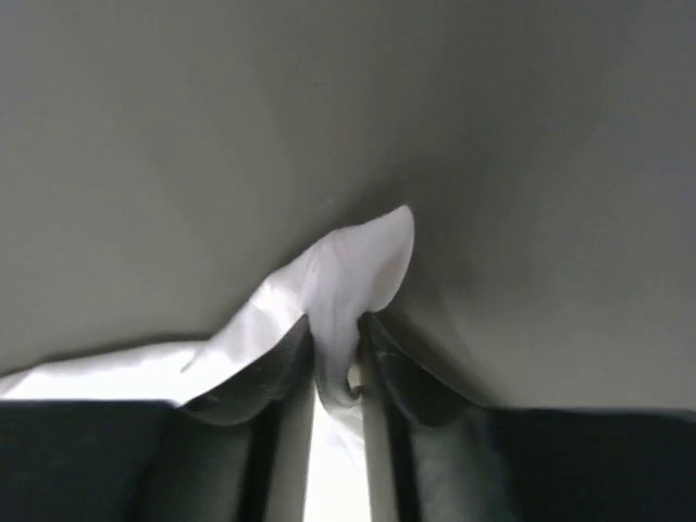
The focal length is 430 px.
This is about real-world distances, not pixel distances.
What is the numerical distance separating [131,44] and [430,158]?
0.106 meters

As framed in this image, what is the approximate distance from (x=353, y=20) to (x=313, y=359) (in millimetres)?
98

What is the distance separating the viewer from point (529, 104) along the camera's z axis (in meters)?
0.103

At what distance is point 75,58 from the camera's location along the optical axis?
152 mm

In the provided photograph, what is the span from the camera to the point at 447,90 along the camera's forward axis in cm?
10.9

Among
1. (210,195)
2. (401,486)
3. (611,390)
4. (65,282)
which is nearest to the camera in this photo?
(401,486)

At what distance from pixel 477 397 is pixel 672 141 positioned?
0.351 ft

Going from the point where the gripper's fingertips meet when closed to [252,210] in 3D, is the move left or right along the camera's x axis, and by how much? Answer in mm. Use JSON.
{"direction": "left", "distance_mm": 31}

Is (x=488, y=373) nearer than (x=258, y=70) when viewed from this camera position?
No

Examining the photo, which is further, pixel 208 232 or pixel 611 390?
pixel 208 232

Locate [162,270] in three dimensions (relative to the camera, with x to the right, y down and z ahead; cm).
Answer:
(-8.7, 0.3, 20.0)

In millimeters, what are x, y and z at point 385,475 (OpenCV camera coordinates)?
(7, 41, 82)

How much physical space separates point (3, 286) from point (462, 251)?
1.000 ft

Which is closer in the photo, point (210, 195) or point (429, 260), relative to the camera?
point (429, 260)

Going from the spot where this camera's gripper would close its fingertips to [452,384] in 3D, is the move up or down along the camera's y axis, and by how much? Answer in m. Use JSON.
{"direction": "down", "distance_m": 0.026}

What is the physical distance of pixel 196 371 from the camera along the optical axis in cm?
21.0

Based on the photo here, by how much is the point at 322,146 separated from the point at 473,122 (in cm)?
4.6

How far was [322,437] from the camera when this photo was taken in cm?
19.6

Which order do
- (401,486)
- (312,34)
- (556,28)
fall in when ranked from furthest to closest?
(312,34) > (556,28) > (401,486)

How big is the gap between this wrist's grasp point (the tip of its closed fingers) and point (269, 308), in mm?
38

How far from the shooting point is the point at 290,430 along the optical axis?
88mm

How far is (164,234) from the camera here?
185 mm

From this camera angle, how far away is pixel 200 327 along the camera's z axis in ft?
0.699

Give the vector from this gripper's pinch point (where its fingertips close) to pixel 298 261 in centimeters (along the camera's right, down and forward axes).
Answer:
(-1.5, -2.1, 1.2)

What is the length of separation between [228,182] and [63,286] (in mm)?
159

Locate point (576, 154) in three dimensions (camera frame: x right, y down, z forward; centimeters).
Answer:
(5.7, -2.7, 10.5)

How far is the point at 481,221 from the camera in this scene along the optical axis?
0.409 ft
